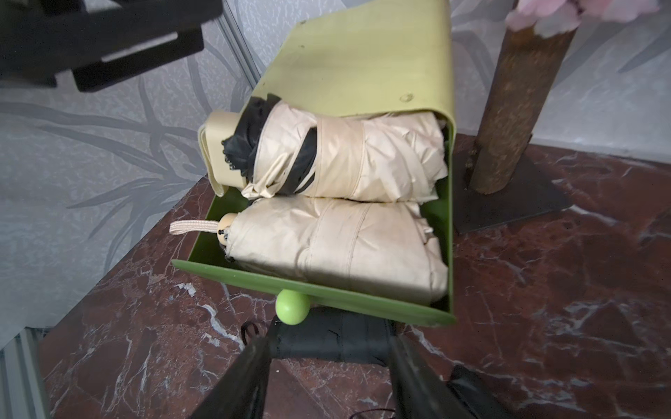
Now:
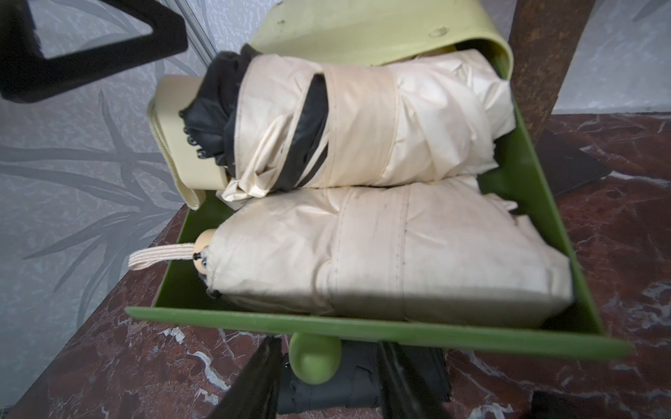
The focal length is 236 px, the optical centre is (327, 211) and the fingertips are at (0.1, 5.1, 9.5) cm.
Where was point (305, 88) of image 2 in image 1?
[303, 137]
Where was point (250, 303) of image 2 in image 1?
[253, 268]
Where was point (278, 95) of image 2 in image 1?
[285, 139]
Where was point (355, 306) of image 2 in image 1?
[321, 280]
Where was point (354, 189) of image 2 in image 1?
[334, 201]
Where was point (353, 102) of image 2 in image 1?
[333, 149]
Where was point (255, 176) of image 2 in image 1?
[265, 186]
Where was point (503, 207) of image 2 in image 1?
[423, 230]
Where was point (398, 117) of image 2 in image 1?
[363, 161]
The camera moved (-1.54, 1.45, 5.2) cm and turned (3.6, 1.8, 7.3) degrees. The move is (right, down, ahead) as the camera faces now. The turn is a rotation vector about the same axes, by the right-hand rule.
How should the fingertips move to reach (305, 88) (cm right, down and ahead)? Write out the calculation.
Same point in image 1: (303, 137)
Lens distortion: small
Corrected for the turn = (303, 137) rotated by (-3.6, -1.8, -7.3) degrees = (288, 157)
Parallax in y = 157 − 88 = 69 px
Pixels from centre = 157 − 211 = -54 px
Depth = (focal length × move down − pixels from centre × move ahead) ÷ parallax = (236 × 1.45 − (-54) × 5.2) ÷ 69 = (342.2 − (-280.8)) ÷ 69 = 623 ÷ 69 = 9.0 cm
Right of the camera ≈ -0.8 cm
Down from the camera ≈ -4.4 cm
From the fingertips = (right, down, depth) − fingertips = (-0.8, -4.4, 9.0) − (0.1, 5.1, 9.5) = (-0.9, -9.5, -0.5) cm
Between the fingers? no
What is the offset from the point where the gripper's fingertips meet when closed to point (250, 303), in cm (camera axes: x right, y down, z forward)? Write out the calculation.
Same point in image 1: (253, 268)
Lens distortion: small
Corrected for the turn = (253, 268) rotated by (-3.6, -1.8, -7.3) degrees = (252, 294)
Parallax in y = 294 − 303 = -9 px, too small to triangulate
Depth by eye ≈ 11.1 cm
Right of the camera ≈ -3.6 cm
Down from the camera ≈ 4.1 cm
From the fingertips = (right, down, depth) − fingertips = (-3.6, 4.1, 11.1) − (0.1, 5.1, 9.5) = (-3.7, -1.0, 1.6) cm
Between the fingers? no
